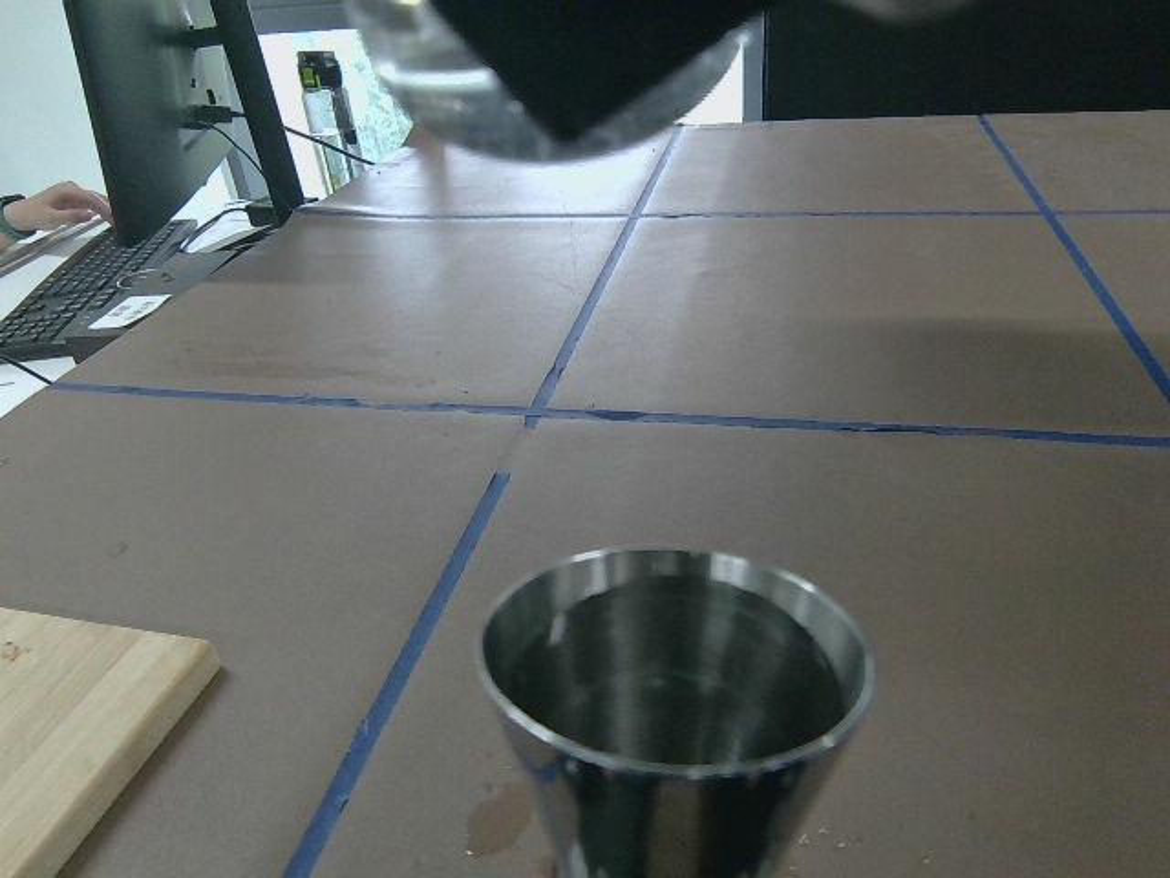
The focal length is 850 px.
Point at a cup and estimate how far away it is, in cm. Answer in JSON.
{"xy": [680, 694], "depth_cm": 12.6}
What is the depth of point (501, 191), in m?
1.013
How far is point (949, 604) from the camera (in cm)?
39.6
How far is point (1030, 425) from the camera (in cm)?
51.2
